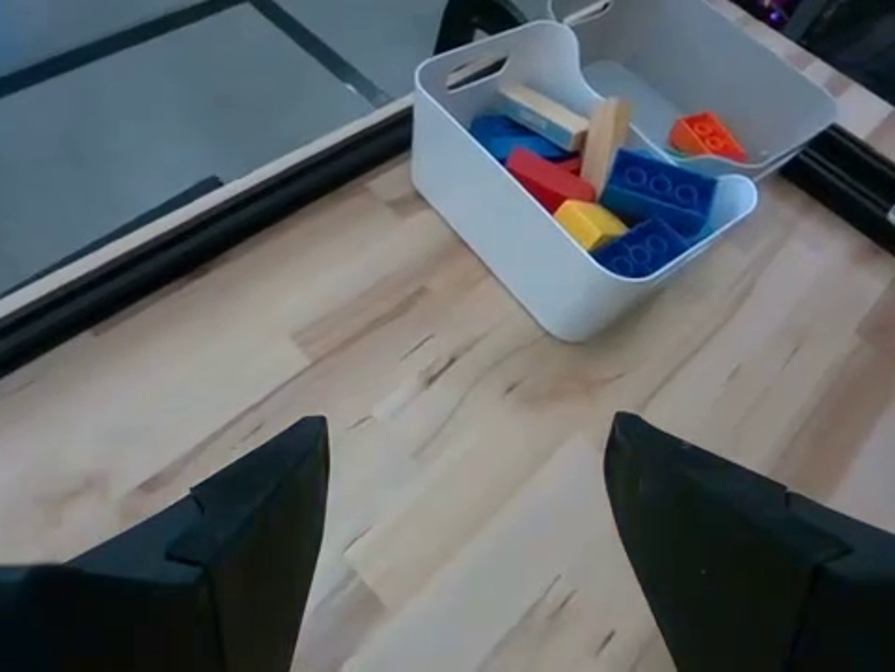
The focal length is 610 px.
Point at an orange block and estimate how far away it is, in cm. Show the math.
Location: (703, 137)
Opposite edges: (673, 129), (735, 138)
Span in the image = sqrt((735 - 673)^2 + (138 - 129)^2) = 63 px
Actual span ≈ 5.0 cm
Depth = focal length * actual span / span in the image = 610 * 5.0 / 63 = 48.4 cm
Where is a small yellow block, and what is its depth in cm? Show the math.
Location: (586, 221)
Opposite edges: (567, 200), (607, 240)
Span in the image = sqrt((607 - 567)^2 + (240 - 200)^2) = 57 px
Actual span ≈ 3.2 cm
Depth = focal length * actual span / span in the image = 610 * 3.2 / 57 = 34.2 cm
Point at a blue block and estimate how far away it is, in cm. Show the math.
Location: (660, 193)
Opposite edges: (610, 177), (708, 213)
Span in the image = sqrt((708 - 610)^2 + (213 - 177)^2) = 104 px
Actual span ≈ 6.3 cm
Depth = focal length * actual span / span in the image = 610 * 6.3 / 104 = 37.0 cm
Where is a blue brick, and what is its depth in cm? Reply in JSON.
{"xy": [496, 131], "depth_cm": 43.0}
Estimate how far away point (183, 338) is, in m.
0.34
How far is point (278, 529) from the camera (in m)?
0.08
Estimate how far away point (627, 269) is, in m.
0.35
